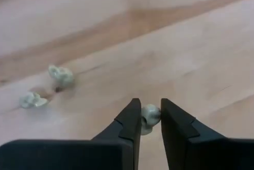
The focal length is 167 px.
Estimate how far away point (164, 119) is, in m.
0.09
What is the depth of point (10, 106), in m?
0.13
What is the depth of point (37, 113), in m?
0.13
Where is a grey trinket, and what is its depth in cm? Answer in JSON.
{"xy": [149, 114], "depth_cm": 9.7}
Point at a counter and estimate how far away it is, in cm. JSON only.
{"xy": [217, 56], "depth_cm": 14.6}
